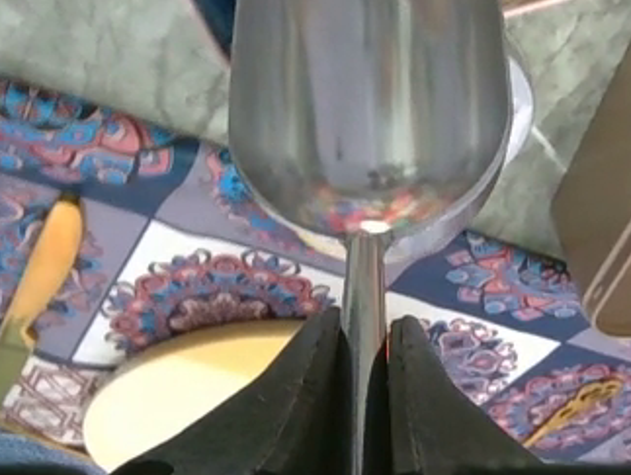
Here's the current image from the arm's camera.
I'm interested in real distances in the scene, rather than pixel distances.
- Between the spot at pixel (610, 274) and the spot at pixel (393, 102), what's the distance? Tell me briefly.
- I'd say 6.8 inches.
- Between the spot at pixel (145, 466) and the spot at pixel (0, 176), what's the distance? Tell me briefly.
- I'd say 10.0 inches.
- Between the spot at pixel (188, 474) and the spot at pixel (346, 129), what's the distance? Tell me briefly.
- I'd say 3.2 inches.
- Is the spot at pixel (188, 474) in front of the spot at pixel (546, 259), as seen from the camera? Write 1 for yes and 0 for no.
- 1
